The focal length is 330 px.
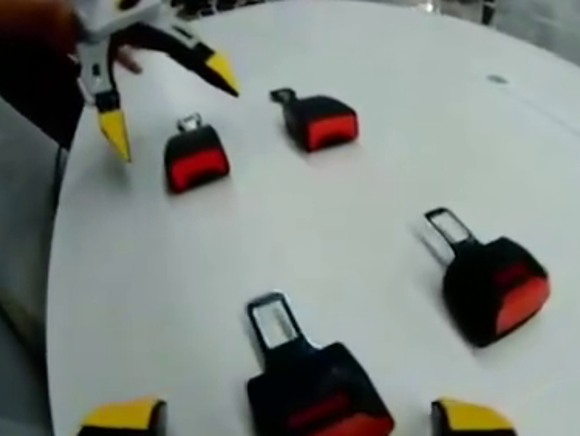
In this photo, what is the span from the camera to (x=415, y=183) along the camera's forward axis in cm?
23.1

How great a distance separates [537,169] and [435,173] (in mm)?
116

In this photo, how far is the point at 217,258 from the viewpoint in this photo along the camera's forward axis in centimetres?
19.8

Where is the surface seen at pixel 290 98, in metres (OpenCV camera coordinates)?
(0.001, -0.138, 0.357)

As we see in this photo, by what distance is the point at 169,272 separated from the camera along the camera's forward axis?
0.195 metres

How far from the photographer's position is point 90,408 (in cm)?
13.0

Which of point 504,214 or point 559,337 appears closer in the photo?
point 559,337

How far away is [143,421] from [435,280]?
15.8cm

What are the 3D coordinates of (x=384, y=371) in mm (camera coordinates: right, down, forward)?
(44, 70, 135)

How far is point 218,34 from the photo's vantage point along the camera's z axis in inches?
32.82

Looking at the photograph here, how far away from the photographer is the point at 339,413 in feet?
0.323

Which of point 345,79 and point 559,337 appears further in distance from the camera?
point 345,79

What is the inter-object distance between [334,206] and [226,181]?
0.297 ft

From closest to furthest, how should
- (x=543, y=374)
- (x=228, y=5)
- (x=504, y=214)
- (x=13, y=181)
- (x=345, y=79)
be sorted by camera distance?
1. (x=543, y=374)
2. (x=504, y=214)
3. (x=13, y=181)
4. (x=345, y=79)
5. (x=228, y=5)

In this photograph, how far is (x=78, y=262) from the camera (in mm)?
214

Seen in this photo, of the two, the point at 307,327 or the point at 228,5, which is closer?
the point at 307,327

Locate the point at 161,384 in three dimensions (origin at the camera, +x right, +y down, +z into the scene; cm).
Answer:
(-6.5, 8.2, 14.0)

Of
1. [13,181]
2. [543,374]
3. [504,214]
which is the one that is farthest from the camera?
[13,181]

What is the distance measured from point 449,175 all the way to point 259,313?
179 millimetres

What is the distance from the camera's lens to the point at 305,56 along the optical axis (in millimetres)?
511

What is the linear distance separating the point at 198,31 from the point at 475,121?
1016 millimetres

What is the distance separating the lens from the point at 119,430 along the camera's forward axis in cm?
7.3

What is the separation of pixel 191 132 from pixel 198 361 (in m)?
0.203
